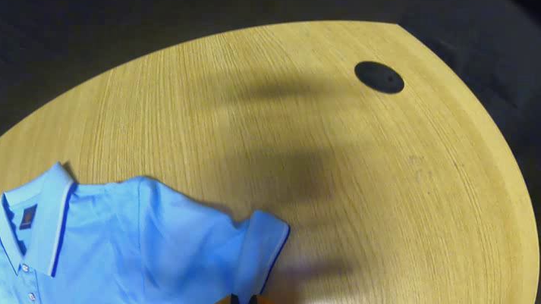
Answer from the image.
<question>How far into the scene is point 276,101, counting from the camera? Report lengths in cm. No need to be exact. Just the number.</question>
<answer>21</answer>
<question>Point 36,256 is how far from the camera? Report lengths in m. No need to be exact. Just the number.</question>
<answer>0.14</answer>
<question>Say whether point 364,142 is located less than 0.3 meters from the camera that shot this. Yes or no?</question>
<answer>yes</answer>
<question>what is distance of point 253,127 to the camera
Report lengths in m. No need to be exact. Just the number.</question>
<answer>0.20</answer>
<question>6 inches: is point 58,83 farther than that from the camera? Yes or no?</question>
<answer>yes</answer>
